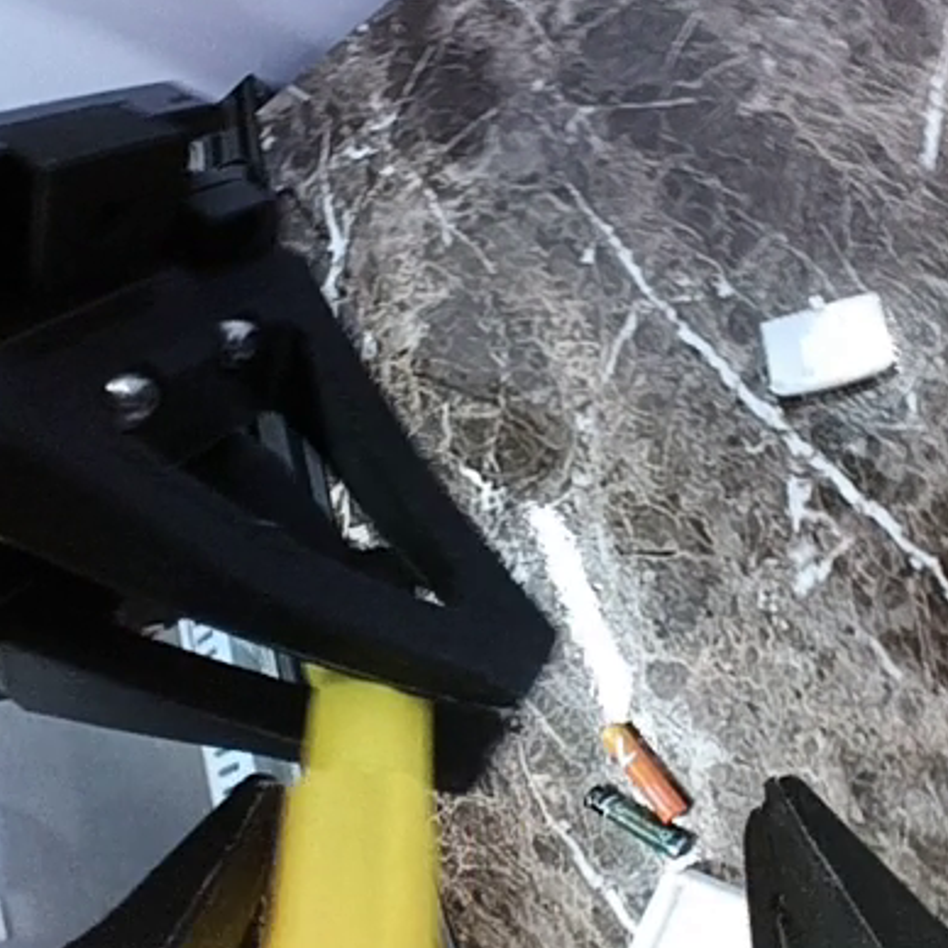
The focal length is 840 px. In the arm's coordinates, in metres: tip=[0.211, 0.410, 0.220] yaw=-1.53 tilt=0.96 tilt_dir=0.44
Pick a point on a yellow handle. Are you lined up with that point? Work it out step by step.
Yellow handle: at (353, 910)
Spot straight below the gripper: (822, 757)
Gap right in the image ≈ -0.007 m
Gap up in the image ≈ -0.009 m
Image right, in the arm's axes = (cos(yaw), sin(yaw)) = (cos(-1.53), sin(-1.53)) = (0.041, -0.999)
Image up, in the arm's axes = (-sin(yaw), cos(yaw)) = (0.999, 0.041)
Move = gap right × image right + gap up × image up = -0.007 × (0.041, -0.999) + (-0.009) × (0.999, 0.041) = (-0.009, 0.007) m
Goal = tip + move = (0.211, 0.410) + (-0.009, 0.007) = (0.202, 0.417) m
Length of the move = √((-0.009)² + 0.007²) = 0.011 m
Lined up (within 0.02 m)? 0.011 < 0.02, so yes
